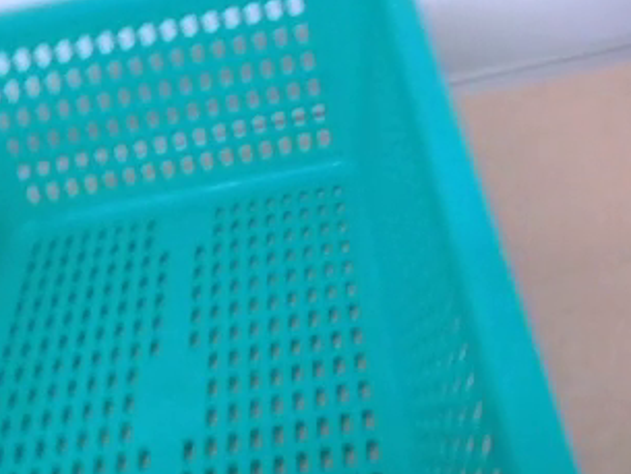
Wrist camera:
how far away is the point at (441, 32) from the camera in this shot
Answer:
21.8 in.
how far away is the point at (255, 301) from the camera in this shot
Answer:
14.9 in.
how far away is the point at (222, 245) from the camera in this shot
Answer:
16.3 in.
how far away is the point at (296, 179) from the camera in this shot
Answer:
17.4 in.
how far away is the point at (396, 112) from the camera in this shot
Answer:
13.0 in.
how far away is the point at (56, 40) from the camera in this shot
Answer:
16.4 in.
